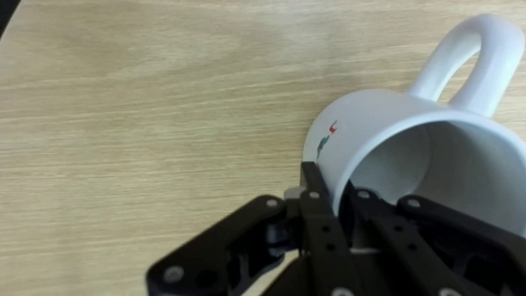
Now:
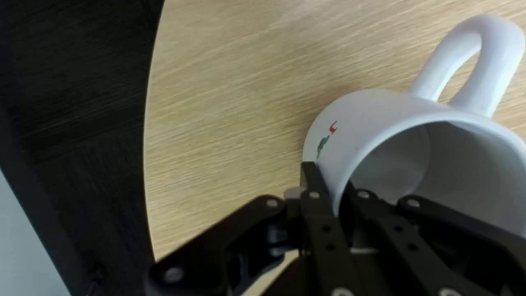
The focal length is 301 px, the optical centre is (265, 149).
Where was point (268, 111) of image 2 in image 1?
[93, 151]
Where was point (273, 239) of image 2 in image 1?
on the gripper
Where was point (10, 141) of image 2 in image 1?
out of view
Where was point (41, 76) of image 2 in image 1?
out of view
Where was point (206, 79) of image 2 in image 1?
[36, 105]
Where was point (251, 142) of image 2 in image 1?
[71, 175]
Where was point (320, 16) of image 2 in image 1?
[155, 80]
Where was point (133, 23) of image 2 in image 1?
out of view
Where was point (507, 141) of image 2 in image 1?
moved
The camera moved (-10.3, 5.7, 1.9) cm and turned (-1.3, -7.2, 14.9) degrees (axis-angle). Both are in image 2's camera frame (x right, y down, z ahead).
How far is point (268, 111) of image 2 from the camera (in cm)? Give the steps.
Same point in image 1: (93, 151)
Lens distortion: small
Corrected for the turn = (93, 151) rotated by (1.3, 7.2, -14.9) degrees = (145, 181)
Shift in x = 145 - 268 = -123 px
Pixels from centre = 145 - 265 = -120 px
Depth = (focal length * move right - pixels from centre * move ahead) / shift = (301 * (-10.3) - (-120) * 1.9) / (-123) = (-3100.3 - (-228)) / (-123) = -2872.3 / (-123) = 23.4 cm
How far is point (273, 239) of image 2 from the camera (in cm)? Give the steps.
Same point in image 1: it moves with the camera, so can't triangulate
Estimated depth ≈ 12.0 cm
